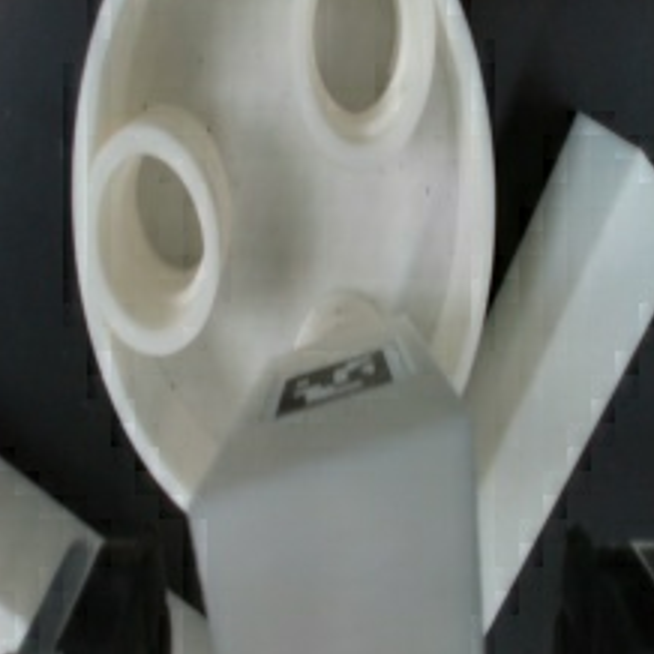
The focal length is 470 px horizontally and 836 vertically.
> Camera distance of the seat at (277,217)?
0.141 m
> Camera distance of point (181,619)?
0.173 m
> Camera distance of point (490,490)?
0.133 m
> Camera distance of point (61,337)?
0.154 m
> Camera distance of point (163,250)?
0.146 m
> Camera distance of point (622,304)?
0.121 m
